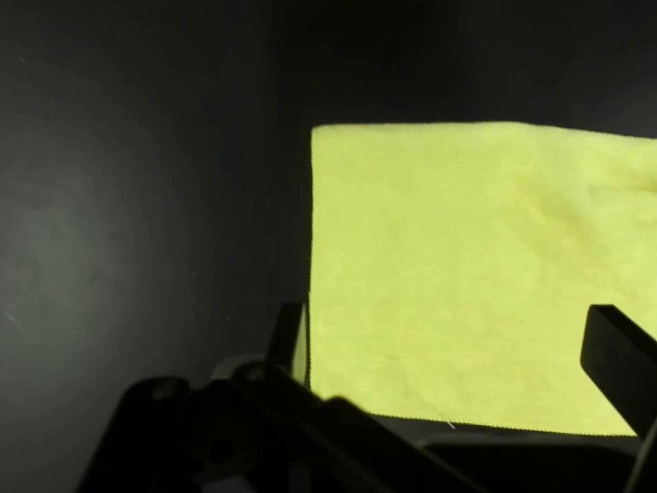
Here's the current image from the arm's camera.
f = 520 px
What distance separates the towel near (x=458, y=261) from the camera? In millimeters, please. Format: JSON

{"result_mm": 329}

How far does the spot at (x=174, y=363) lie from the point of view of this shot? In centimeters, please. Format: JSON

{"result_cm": 37.7}

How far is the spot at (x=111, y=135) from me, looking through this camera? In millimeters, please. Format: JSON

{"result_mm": 364}

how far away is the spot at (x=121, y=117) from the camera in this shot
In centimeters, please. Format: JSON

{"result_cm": 36.2}

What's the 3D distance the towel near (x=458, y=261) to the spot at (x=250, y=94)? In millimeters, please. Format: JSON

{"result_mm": 177}

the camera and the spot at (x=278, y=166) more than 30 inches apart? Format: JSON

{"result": false}

